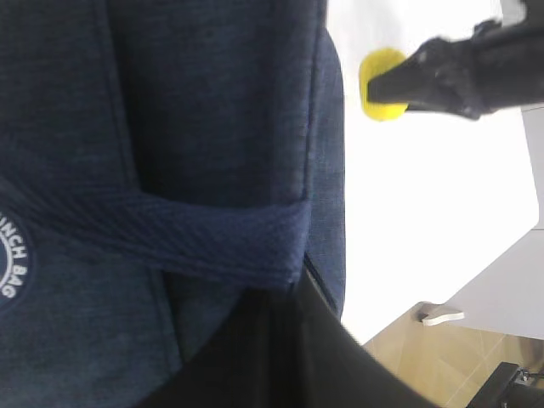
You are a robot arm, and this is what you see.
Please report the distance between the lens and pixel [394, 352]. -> Around 150.1 cm.
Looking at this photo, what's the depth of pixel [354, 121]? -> Around 33.7 cm.
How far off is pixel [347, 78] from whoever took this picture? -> Around 33.4 cm.
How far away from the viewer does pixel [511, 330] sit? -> Around 141.0 cm.
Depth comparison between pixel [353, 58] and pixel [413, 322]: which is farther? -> Pixel [413, 322].
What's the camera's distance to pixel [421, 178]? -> Around 40.2 cm.
